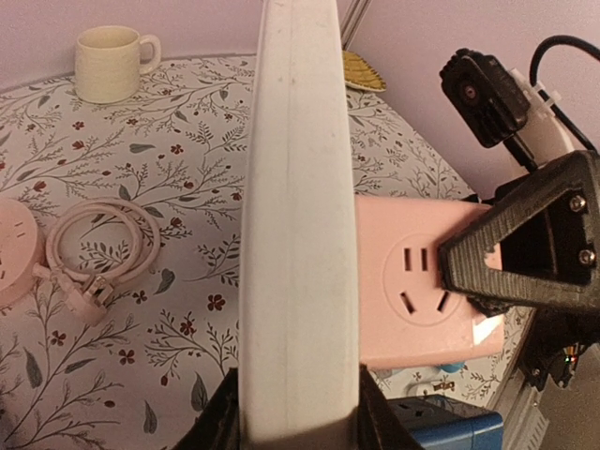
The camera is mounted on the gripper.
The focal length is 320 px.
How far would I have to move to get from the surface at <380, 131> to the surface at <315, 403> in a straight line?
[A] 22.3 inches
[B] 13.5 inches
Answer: A
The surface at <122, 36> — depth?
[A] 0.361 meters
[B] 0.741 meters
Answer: A
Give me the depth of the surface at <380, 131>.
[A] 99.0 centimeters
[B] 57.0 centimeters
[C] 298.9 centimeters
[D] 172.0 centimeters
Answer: B
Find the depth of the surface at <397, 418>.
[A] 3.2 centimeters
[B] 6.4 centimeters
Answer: B
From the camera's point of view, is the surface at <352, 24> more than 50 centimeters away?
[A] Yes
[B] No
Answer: A
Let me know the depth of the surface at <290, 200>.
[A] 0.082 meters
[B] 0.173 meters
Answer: A
